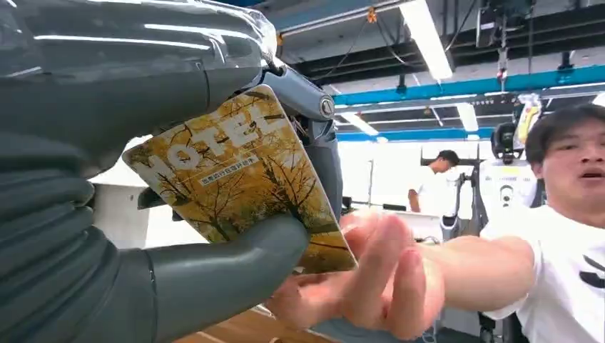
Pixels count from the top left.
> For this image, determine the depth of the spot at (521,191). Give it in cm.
175.1 cm
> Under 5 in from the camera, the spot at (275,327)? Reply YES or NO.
NO
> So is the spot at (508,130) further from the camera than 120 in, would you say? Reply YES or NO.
NO
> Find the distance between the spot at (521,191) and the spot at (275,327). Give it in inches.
77.6 in
